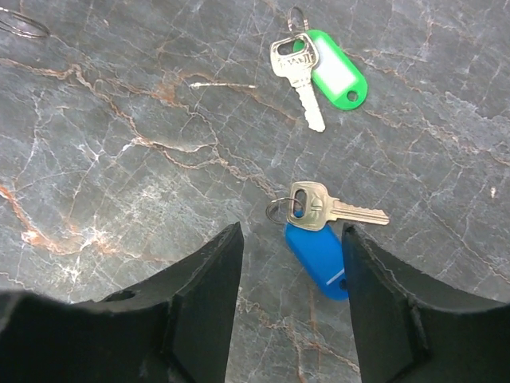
Operator: To retreat from the green key seen at (338, 77), should a gripper at the image's centre head left or right in the picture?
Robot: left
Operator: If the photo is rotated 90 degrees clockwise, which ends up farther right: the blue key seen at (315, 245) or the green key seen at (338, 77)?
Robot: the green key
